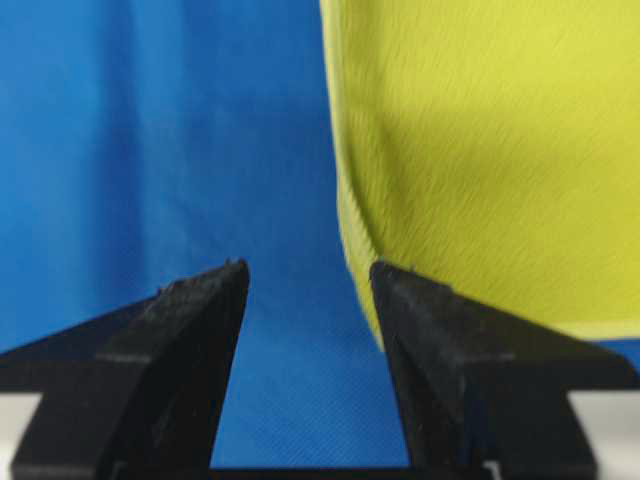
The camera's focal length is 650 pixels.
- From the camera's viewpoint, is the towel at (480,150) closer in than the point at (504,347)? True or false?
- False
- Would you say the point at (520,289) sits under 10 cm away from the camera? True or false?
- False
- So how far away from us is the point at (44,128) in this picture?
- The camera is 24.2 cm from the point at (44,128).
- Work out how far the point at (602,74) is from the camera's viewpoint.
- Looks like 22.0 cm.
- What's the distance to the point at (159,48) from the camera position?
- Roughly 24.4 cm from the viewpoint.
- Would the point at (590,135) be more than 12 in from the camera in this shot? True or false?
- False
